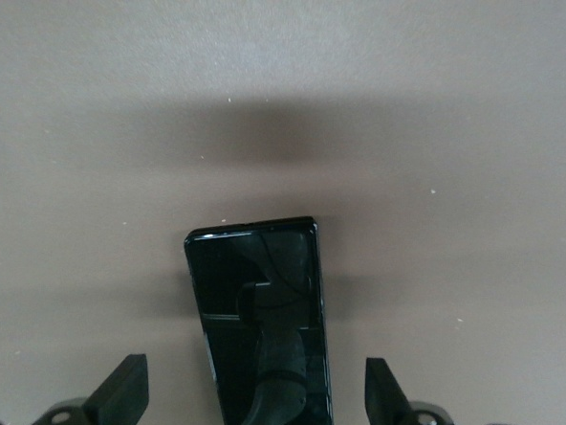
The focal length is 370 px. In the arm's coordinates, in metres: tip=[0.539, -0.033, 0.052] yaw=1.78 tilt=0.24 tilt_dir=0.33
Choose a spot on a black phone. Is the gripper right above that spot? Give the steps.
Black phone: pixel (255, 272)
Going straight down, the gripper lands at: (261, 311)
Error right in the image ≈ -0.002 m
Error up in the image ≈ 0.024 m
Image right, in the arm's axes = (cos(yaw), sin(yaw)) = (cos(1.78), sin(1.78)) = (-0.208, 0.978)
Image up, in the arm's axes = (-sin(yaw), cos(yaw)) = (-0.978, -0.208)
Move = error right · image right + error up · image up = -0.002 · (-0.208, 0.978) + 0.024 · (-0.978, -0.208) = (-0.023, -0.007) m
Goal = tip + move = (0.539, -0.033) + (-0.023, -0.007) = (0.516, -0.040) m
Distance to move = √((-0.023)² + (-0.007)²) = 0.024 m
Lined up (within 0.02 m)? 0.024 ≥ 0.02, so no
